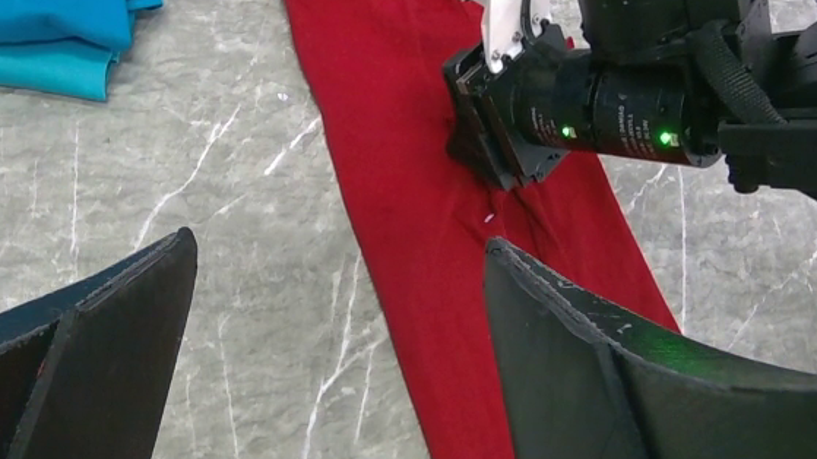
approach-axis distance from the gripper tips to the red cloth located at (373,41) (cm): 31
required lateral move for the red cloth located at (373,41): right
